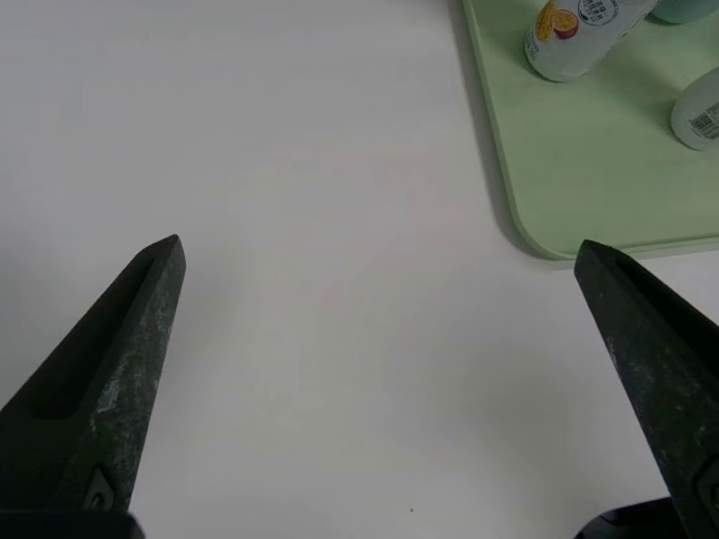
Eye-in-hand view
closer to viewer pixel 12,373 vs pixel 339,76:
pixel 12,373
pixel 281,488 distance from lens:
26.7 cm
pixel 119,165 distance from viewpoint:
29.3 cm
pixel 193,223 camera distance:
29.2 cm
